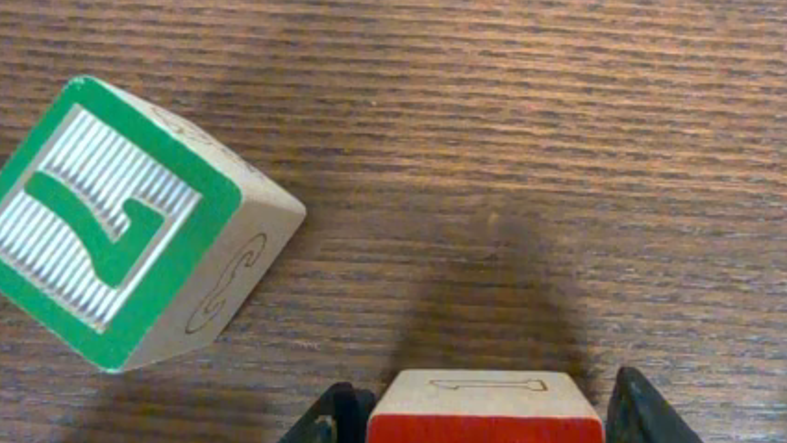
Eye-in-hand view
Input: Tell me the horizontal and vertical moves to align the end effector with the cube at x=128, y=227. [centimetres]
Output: left by 4.6 cm, up by 3.3 cm
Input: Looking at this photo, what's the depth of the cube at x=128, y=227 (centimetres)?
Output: roughly 8.2 cm
